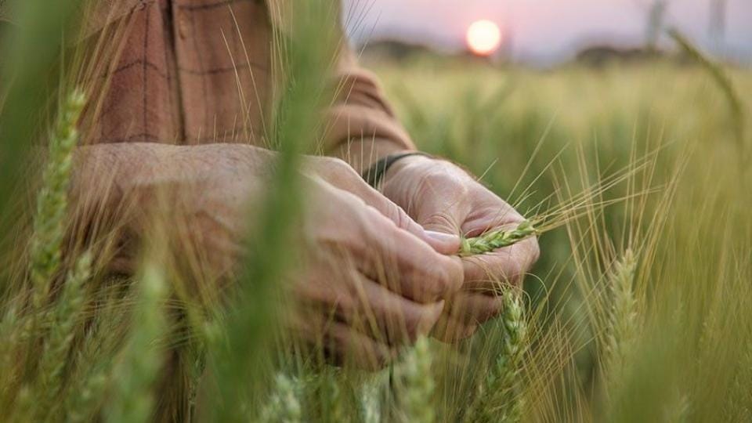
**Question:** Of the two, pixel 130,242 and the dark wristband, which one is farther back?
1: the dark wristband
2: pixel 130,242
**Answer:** 1

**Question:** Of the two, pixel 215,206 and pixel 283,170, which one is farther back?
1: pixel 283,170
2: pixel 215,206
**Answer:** 2

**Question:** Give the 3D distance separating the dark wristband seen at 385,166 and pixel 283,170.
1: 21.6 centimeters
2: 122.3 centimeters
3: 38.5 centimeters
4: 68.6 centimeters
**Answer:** 4

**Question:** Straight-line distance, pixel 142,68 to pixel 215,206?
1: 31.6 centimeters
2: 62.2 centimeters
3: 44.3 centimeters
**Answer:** 1

